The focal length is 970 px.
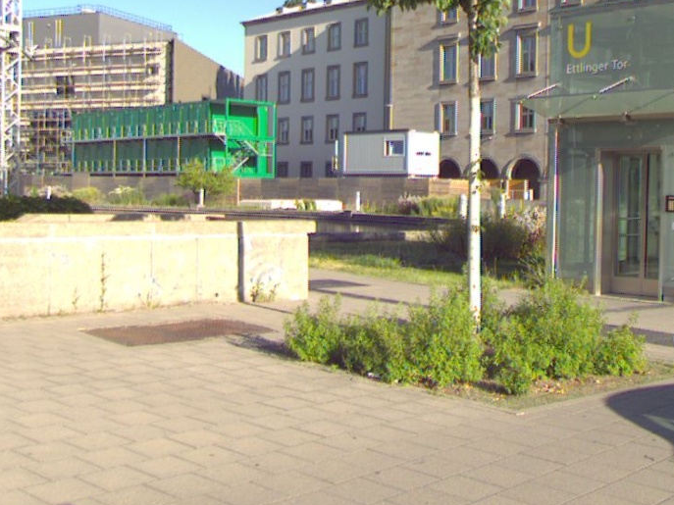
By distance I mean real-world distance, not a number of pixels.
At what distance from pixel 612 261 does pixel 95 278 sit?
8330 mm

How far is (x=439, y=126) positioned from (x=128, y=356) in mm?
57984

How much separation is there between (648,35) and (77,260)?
8893 millimetres

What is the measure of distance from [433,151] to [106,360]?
57637 mm

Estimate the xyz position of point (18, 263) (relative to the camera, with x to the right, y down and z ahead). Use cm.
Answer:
(-315, 10, 952)

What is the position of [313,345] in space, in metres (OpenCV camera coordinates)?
(-0.20, 0.73, 8.00)

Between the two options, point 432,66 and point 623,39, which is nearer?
point 623,39

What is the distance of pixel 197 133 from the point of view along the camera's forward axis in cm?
7683

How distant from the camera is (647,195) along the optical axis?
14650mm

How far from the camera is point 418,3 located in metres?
8.54

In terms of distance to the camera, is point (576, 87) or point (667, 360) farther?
point (576, 87)

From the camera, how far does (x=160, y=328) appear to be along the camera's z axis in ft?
29.9

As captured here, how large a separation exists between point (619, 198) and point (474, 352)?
845 cm

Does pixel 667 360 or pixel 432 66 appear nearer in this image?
pixel 667 360

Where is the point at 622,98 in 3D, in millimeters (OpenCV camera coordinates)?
(4178, -2181, 14391)

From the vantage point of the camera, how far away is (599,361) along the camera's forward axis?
808 centimetres

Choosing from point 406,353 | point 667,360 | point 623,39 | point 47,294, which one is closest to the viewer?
point 406,353

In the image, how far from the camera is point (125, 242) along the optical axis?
408 inches

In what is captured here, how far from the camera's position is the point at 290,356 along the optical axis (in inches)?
312

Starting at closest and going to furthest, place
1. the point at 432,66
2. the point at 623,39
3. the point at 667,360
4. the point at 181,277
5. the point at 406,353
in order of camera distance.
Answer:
the point at 406,353 < the point at 667,360 < the point at 181,277 < the point at 623,39 < the point at 432,66

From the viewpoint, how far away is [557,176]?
15.2 metres

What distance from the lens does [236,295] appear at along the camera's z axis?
1143cm

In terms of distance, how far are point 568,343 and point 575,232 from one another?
25.4 ft
